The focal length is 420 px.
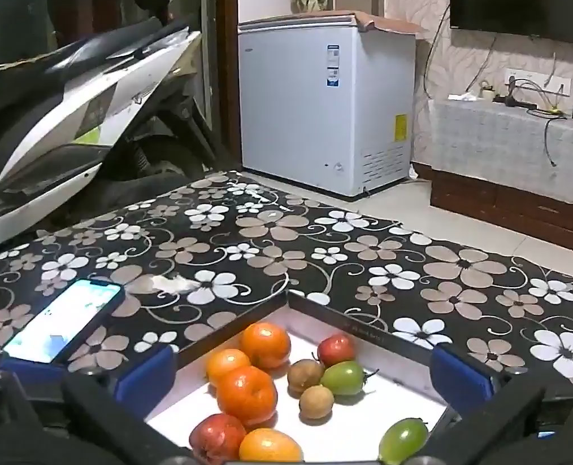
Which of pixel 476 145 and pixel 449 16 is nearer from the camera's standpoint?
pixel 476 145

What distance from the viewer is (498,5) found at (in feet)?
5.385

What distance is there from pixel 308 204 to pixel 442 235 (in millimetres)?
1122

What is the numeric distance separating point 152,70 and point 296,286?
96.9cm

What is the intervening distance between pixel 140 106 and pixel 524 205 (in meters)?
1.506

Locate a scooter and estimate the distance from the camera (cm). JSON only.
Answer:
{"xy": [42, 124], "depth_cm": 97.5}

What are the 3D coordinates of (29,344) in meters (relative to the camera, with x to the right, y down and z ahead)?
(-0.245, 0.104, 0.335)

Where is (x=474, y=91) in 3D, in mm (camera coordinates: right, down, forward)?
(969, -743, 1940)

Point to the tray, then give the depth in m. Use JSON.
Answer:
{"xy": [373, 340], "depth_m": 0.312}

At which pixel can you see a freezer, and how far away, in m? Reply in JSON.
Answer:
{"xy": [325, 101], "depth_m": 1.881}

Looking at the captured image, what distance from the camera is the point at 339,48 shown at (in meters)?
1.726

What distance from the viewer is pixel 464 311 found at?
39.1 cm

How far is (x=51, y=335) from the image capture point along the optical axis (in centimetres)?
35.2

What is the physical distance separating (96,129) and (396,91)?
147.7 cm

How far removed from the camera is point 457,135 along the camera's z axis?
5.543ft

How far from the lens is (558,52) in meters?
1.551

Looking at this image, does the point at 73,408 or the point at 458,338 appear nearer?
the point at 73,408

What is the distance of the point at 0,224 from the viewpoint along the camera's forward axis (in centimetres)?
92.2

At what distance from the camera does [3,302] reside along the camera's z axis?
1.375 ft

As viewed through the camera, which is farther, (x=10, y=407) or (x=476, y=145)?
(x=476, y=145)
